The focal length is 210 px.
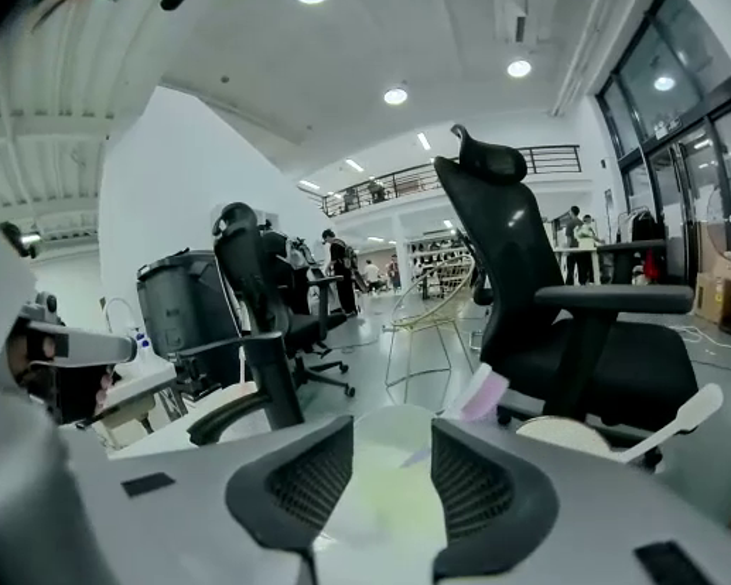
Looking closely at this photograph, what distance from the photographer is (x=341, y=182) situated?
6517 millimetres

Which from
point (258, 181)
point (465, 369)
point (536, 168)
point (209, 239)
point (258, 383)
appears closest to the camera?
point (258, 383)

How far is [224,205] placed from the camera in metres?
2.442

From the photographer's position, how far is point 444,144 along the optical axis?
15.982 feet

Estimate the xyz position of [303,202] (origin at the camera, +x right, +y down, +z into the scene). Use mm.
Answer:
(-1156, -1652, 3797)

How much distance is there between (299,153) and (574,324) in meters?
7.281

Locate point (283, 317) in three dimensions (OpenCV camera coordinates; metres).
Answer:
(-0.399, 0.116, 1.012)

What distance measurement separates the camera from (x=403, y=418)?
0.549ft

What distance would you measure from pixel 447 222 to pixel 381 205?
1.820 metres

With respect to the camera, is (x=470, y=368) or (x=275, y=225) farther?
(x=275, y=225)

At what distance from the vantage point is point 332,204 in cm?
669.6

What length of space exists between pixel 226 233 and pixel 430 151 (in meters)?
5.962

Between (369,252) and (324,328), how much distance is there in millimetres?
5448

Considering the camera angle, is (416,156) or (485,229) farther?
(416,156)

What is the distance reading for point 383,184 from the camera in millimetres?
5839

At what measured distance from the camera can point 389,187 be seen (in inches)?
227.85

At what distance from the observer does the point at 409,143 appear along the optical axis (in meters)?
5.136

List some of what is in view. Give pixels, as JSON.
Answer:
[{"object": "pink toothbrush", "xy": [480, 396]}]
